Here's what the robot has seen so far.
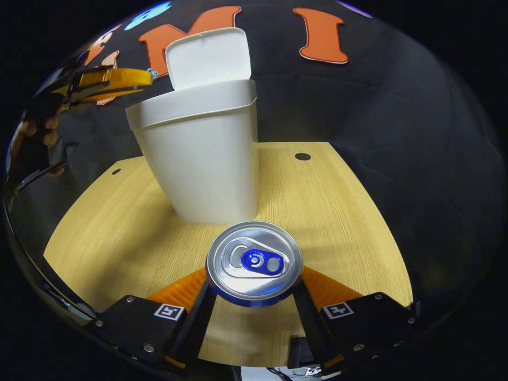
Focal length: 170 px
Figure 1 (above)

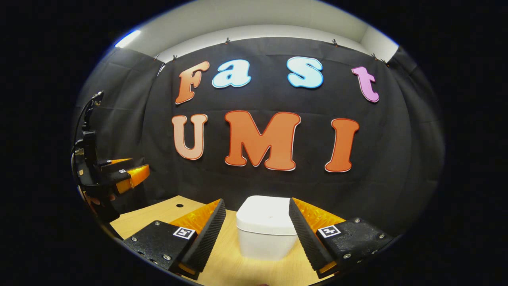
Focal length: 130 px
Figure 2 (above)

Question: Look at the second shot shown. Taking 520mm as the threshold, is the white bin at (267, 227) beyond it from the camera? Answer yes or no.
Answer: No

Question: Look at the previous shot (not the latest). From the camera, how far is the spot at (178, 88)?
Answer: Around 286mm

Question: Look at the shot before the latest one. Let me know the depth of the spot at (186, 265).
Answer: Around 228mm

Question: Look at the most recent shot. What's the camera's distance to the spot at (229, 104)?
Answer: Around 592mm

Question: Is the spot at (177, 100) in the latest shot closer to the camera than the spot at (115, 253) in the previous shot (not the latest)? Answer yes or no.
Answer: No

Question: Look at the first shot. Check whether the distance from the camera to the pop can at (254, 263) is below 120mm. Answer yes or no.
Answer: Yes

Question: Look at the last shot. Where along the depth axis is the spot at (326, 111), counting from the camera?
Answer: Around 490mm

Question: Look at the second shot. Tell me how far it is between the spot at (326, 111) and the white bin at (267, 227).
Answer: Around 553mm

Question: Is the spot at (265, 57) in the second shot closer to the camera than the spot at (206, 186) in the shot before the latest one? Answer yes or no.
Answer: No

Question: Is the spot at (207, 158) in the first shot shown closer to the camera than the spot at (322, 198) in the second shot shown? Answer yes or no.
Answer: Yes

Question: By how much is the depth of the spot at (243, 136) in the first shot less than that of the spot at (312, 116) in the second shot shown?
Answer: 316mm

